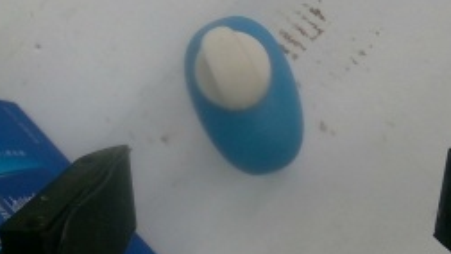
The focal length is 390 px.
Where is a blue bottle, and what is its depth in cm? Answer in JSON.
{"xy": [247, 95], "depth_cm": 16.7}
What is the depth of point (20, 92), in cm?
37.4
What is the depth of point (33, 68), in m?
0.374
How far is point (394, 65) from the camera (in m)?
0.349
